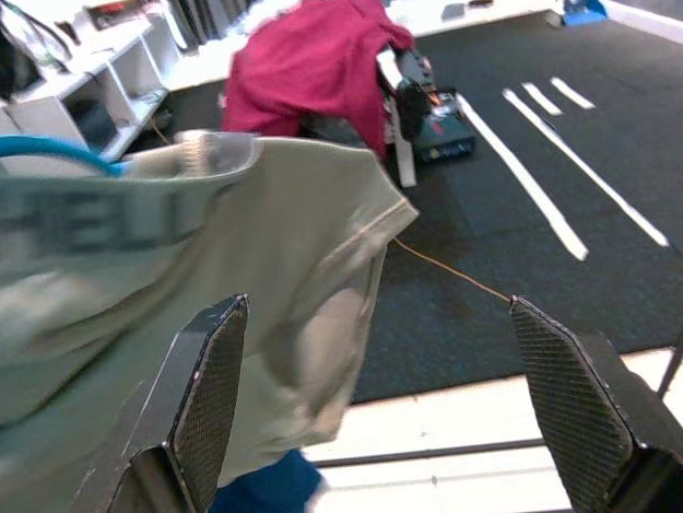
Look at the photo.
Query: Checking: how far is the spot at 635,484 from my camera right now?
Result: 6.9 centimetres.
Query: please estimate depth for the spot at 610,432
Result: 7.1 centimetres.
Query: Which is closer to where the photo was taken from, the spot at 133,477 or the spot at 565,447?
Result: The spot at 133,477.
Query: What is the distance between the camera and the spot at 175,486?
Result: 6.9 centimetres.
